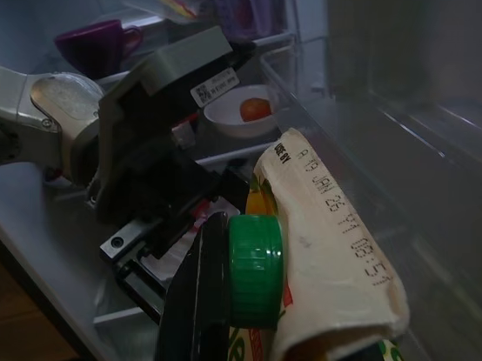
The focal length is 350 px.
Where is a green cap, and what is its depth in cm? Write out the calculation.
Position in the image: (255, 235)
Endpoints: (256, 215), (256, 327)
Size in pixels = 327 - 215 = 112 px
True size ≈ 2.4 cm
Distance from the camera = focal length · true size / size in pixels = 350 · 2.4 / 112 = 7.5 cm
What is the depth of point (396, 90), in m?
0.296
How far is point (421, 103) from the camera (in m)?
0.284
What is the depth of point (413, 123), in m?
0.293
